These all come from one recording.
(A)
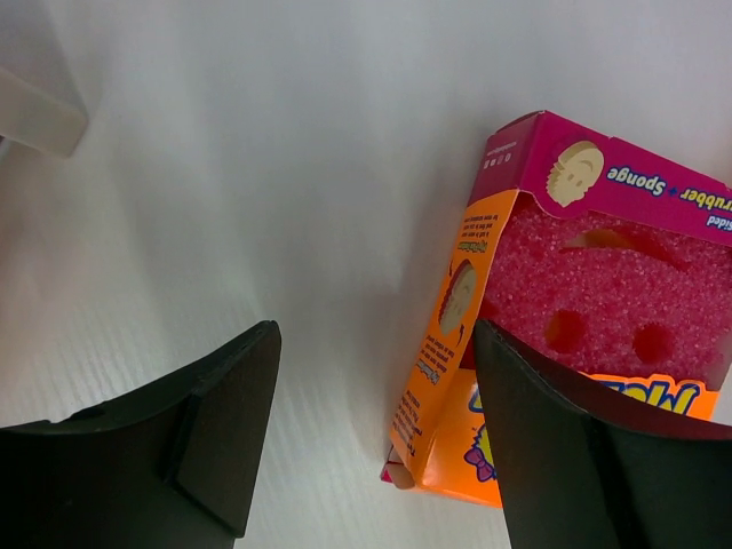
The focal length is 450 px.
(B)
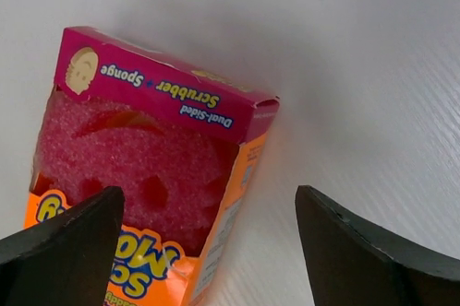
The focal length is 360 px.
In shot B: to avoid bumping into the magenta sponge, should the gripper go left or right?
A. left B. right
B
